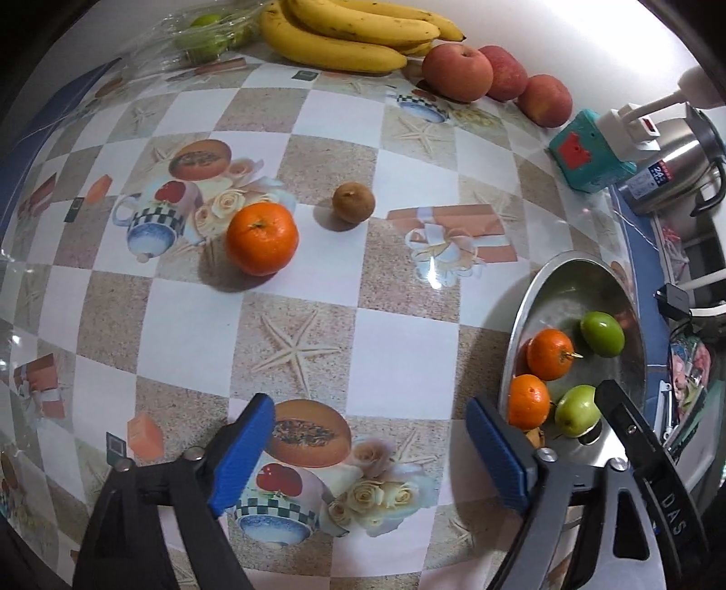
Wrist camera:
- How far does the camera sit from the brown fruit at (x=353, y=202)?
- Looks like 14.7cm.
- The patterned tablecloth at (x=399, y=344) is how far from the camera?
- Roughly 16.3cm.
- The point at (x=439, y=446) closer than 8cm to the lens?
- no
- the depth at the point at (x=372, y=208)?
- Somewhere near 15.5cm.
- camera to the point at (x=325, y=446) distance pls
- Roughly 14.5cm.
